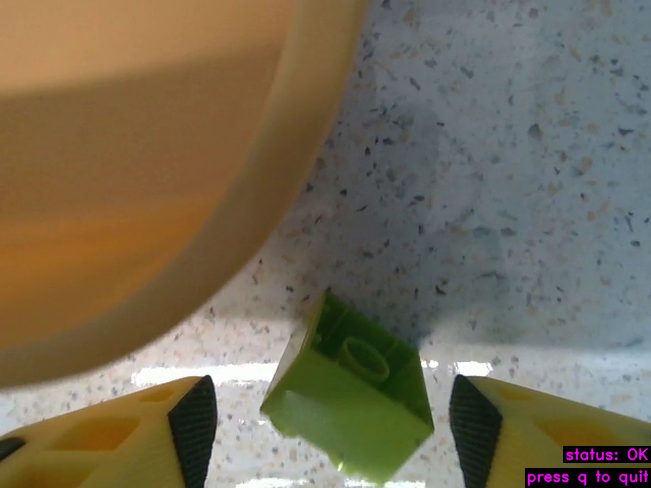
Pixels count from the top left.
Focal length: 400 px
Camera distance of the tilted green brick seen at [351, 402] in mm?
79 mm.
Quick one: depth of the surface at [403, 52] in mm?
92 mm.
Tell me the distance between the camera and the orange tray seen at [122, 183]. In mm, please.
105 mm.
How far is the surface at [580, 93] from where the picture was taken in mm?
90 mm.
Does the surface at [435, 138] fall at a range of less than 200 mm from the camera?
Yes.
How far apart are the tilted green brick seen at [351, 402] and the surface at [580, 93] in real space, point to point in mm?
85 mm.
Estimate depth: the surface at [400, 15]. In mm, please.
90 mm.
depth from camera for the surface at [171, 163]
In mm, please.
102 mm.
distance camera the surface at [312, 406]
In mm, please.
79 mm.
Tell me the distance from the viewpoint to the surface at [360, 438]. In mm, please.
80 mm.
